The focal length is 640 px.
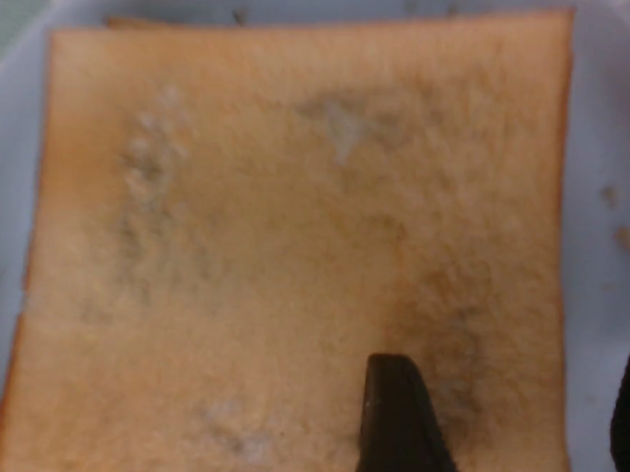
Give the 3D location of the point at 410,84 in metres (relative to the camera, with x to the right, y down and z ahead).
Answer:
(0.021, -0.033, 0.142)

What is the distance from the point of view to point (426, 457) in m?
0.087

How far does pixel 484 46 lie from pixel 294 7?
0.062 m

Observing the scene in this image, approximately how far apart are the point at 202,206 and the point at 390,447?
7.1 centimetres

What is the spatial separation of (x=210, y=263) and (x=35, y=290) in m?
0.039

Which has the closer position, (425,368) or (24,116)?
(425,368)

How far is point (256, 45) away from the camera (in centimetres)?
14.6

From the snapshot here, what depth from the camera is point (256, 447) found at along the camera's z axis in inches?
5.10

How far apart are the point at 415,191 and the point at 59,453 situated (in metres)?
0.092

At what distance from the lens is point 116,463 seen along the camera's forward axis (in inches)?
5.09

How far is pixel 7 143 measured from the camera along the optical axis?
174 mm

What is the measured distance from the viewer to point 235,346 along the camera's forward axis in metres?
0.134

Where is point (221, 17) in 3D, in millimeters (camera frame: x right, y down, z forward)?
(-27, -63, 184)

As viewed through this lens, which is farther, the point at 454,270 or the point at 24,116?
the point at 24,116

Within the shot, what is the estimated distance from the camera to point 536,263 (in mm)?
136

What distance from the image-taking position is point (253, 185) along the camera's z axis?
0.461 ft

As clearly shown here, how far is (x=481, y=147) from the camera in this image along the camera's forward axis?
0.139m

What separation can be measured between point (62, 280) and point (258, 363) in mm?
46

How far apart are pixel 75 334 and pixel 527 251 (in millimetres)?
97

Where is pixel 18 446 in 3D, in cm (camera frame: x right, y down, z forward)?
(-6.1, 4.4, 12.9)

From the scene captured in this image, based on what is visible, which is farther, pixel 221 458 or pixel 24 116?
pixel 24 116
